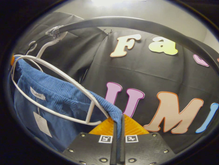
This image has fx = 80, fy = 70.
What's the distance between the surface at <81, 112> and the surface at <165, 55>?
about 56.7 cm

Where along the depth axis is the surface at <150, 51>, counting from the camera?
about 43.3 cm

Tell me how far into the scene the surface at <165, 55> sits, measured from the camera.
about 36.1 cm

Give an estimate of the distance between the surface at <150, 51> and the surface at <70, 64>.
about 71.3 cm

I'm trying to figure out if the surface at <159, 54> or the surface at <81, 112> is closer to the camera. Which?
the surface at <81, 112>

